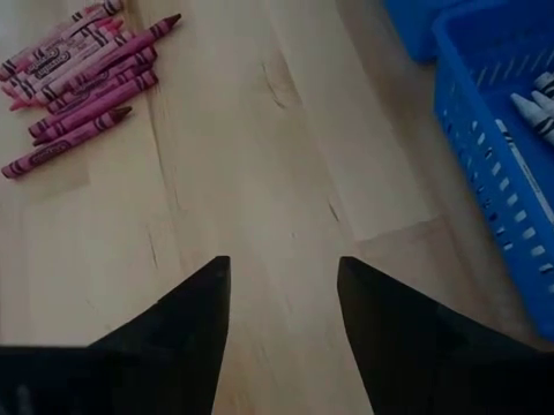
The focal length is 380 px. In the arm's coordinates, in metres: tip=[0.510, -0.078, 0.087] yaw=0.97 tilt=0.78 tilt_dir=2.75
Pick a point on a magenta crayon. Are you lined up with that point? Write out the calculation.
Magenta crayon: at (140, 84)
Going straight down, the gripper lands at: (309, 313)
Error right in the image ~ -0.099 m
Error up in the image ~ 0.144 m
Image right, in the arm's axes = (cos(yaw), sin(yaw)) = (cos(0.97), sin(0.97)) = (0.565, 0.825)
Image up, in the arm's axes = (-sin(yaw), cos(yaw)) = (-0.825, 0.565)
Move = error right * image right + error up * image up = -0.099 * (0.565, 0.825) + 0.144 * (-0.825, 0.565) = (-0.175, 0.000) m
Goal = tip + move = (0.510, -0.078) + (-0.175, 0.000) = (0.335, -0.078) m
Distance to move = sqrt((-0.175)**2 + 0.000**2) = 0.175 m
Lined up (within 0.02 m)? 0.175 >= 0.02, so no
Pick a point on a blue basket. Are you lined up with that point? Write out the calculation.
Blue basket: at (507, 39)
Going straight down, the gripper lands at: (309, 313)
Error right in the image ~ 0.102 m
Error up in the image ~ 0.116 m
Image right, in the arm's axes = (cos(yaw), sin(yaw)) = (cos(0.97), sin(0.97)) = (0.565, 0.825)
Image up, in the arm's axes = (-sin(yaw), cos(yaw)) = (-0.825, 0.565)
Move = error right * image right + error up * image up = 0.102 * (0.565, 0.825) + 0.116 * (-0.825, 0.565) = (-0.038, 0.150) m
Goal = tip + move = (0.510, -0.078) + (-0.038, 0.150) = (0.472, 0.072) m
Distance to move = sqrt((-0.038)**2 + 0.150**2) = 0.155 m
Lined up (within 0.02 m)? 0.155 >= 0.02, so no
